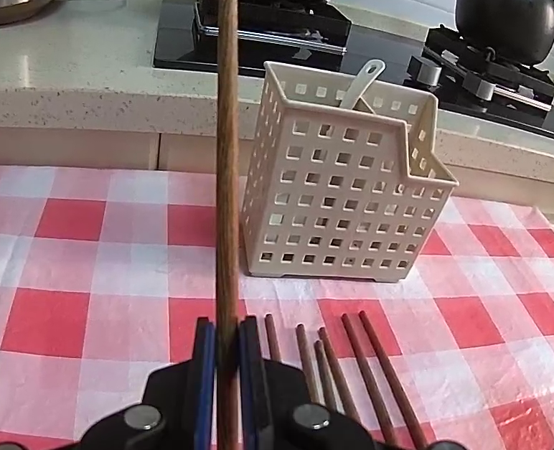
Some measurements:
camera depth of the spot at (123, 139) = 40 centimetres
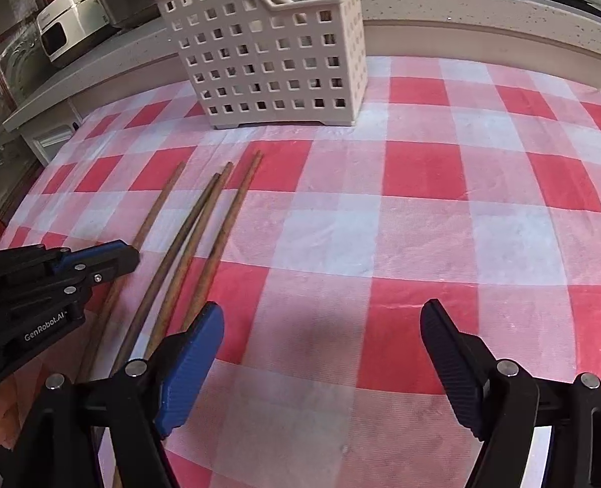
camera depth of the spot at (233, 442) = 12 centimetres
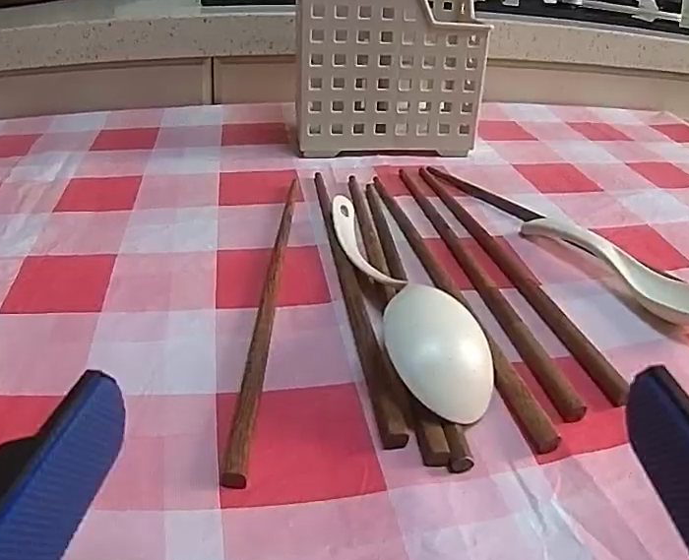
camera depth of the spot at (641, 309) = 29 centimetres
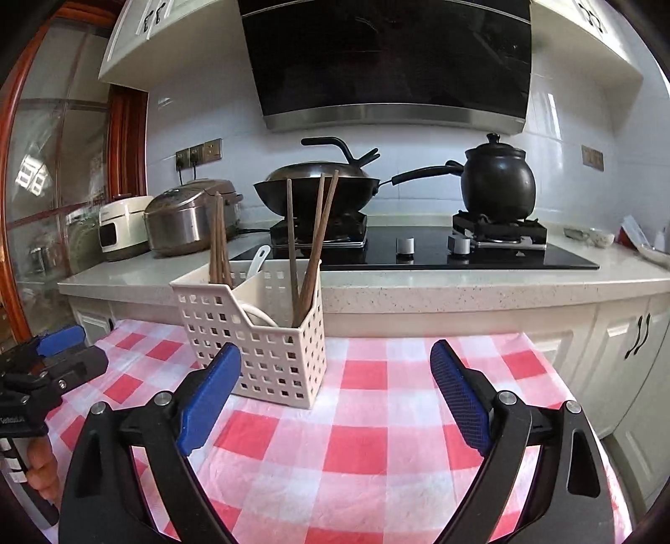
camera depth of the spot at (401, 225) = 81 centimetres
